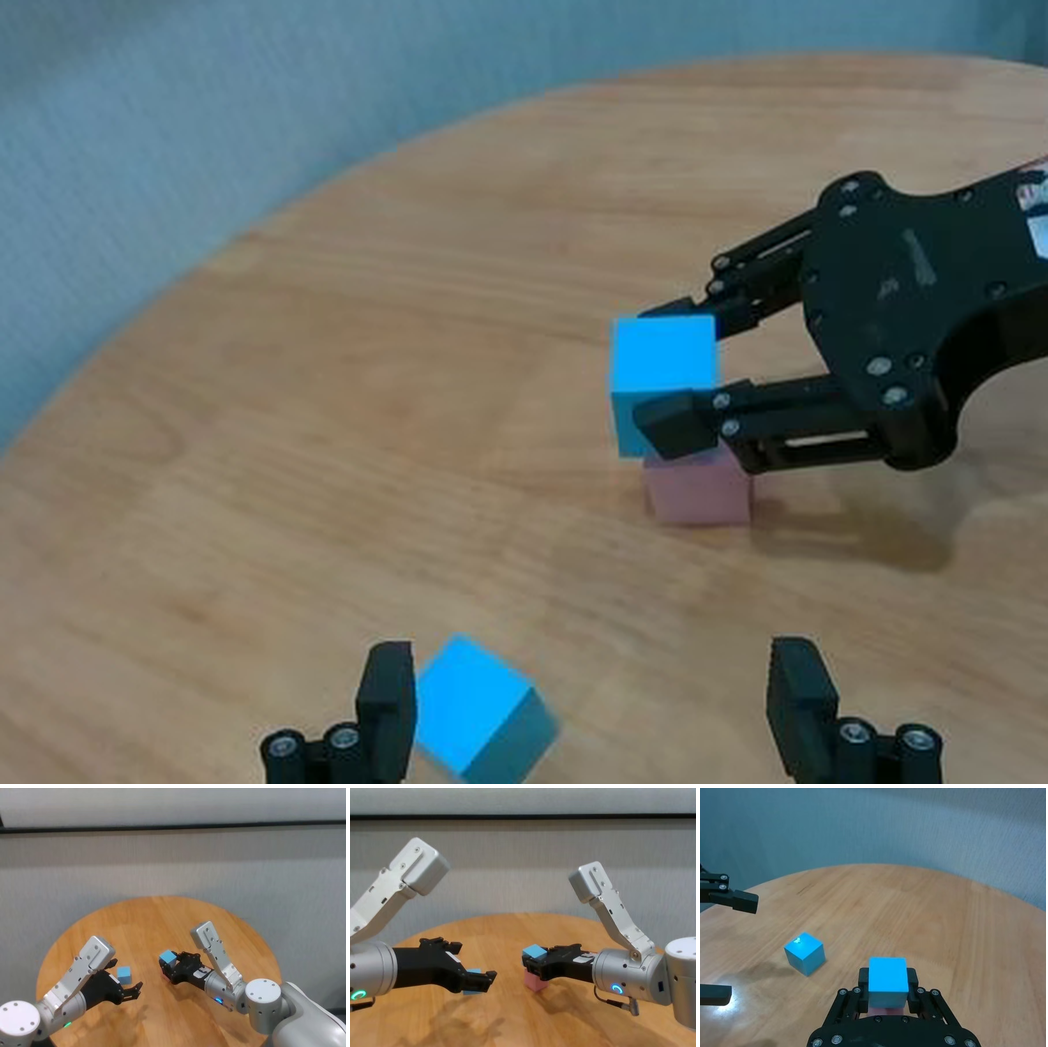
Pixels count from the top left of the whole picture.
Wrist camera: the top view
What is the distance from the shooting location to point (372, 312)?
0.429 meters

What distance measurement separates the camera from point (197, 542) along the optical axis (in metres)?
0.355

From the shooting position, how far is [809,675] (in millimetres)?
160

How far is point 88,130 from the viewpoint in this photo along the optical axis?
0.446m

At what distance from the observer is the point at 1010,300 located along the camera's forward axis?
0.206 m

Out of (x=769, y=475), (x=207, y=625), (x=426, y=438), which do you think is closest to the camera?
(x=769, y=475)

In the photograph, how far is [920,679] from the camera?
0.790ft

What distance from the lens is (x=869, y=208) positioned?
24.6cm

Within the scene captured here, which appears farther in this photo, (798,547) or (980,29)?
(980,29)

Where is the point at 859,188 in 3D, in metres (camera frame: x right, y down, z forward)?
(0.094, -0.057, 0.253)

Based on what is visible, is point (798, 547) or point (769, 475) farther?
point (769, 475)

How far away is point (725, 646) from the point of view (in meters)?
0.263

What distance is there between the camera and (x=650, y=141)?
18.31 inches

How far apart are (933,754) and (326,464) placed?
0.271 m

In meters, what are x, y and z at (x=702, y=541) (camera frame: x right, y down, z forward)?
(0.058, 0.048, 0.291)

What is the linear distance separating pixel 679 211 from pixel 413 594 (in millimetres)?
217

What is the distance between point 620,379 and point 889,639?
0.105 m

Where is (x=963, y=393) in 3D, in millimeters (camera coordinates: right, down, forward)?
(107, 0, 219)

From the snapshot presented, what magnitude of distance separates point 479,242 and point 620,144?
0.094 m

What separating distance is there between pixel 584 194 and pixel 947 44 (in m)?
0.786

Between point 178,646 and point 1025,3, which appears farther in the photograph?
point 1025,3

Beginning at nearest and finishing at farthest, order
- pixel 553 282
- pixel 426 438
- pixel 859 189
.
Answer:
pixel 859 189 → pixel 426 438 → pixel 553 282

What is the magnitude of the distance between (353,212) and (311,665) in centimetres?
27.5
